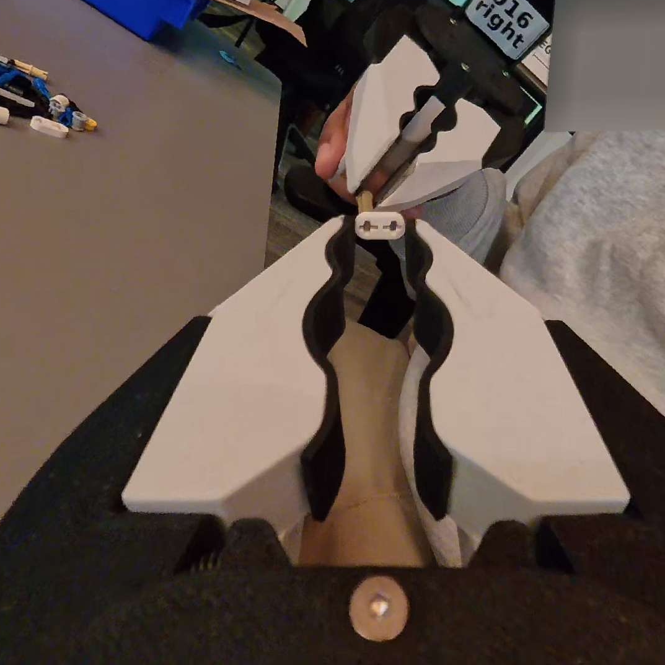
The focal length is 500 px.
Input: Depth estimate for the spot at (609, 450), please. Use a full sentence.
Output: The distance between the camera and the spot at (609, 450) comes out to 2.7 inches.
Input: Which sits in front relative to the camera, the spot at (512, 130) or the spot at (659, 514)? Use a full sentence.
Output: The spot at (512, 130) and the spot at (659, 514) differ in depth, and the closer of them is the spot at (659, 514).
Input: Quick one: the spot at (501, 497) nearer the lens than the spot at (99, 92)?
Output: yes
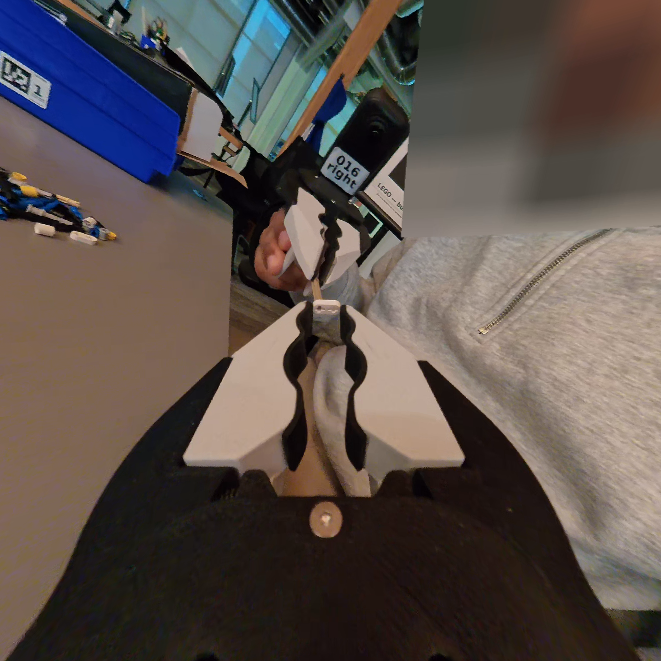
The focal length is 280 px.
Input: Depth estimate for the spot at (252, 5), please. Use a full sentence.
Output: The distance between the camera and the spot at (252, 5) comes out to 178.1 inches.
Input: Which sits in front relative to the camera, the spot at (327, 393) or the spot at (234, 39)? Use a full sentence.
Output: The spot at (327, 393) and the spot at (234, 39) differ in depth, and the closer of them is the spot at (327, 393).
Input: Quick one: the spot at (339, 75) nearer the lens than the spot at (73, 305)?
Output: no
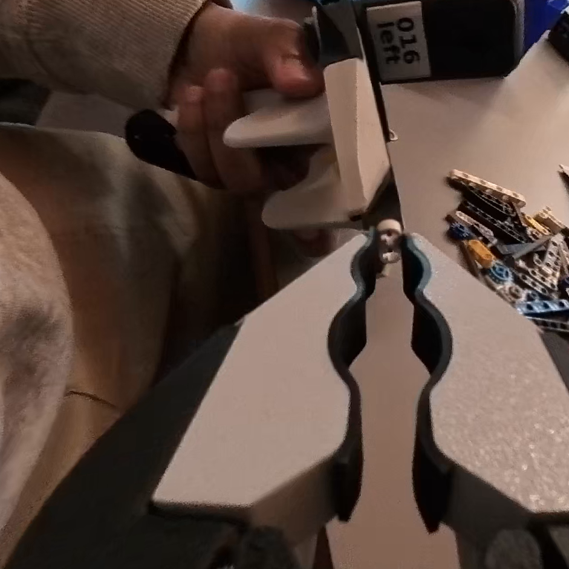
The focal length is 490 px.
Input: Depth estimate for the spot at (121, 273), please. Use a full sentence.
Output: The distance between the camera and the spot at (121, 273) comes out to 10.7 inches.
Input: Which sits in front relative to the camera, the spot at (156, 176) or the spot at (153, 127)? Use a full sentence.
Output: The spot at (156, 176) and the spot at (153, 127) differ in depth, and the closer of them is the spot at (153, 127).
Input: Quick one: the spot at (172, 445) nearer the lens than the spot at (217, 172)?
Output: yes
